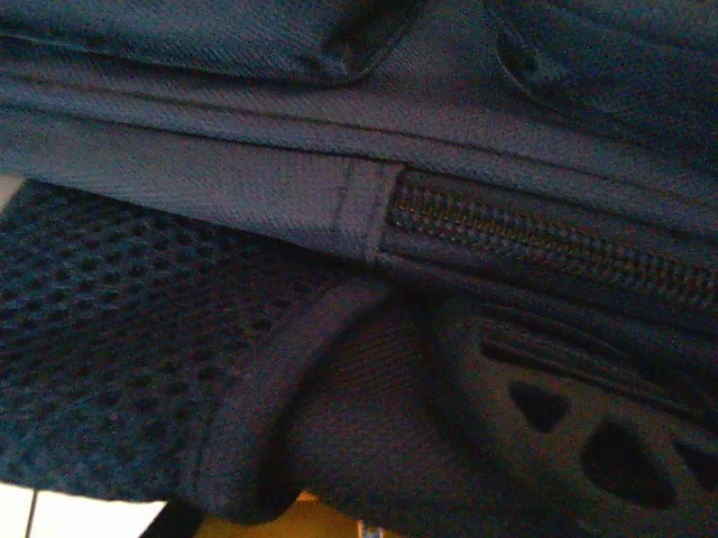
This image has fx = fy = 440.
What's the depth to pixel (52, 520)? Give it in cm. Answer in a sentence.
The distance between the lens and pixel (52, 520) is 25.7 cm.

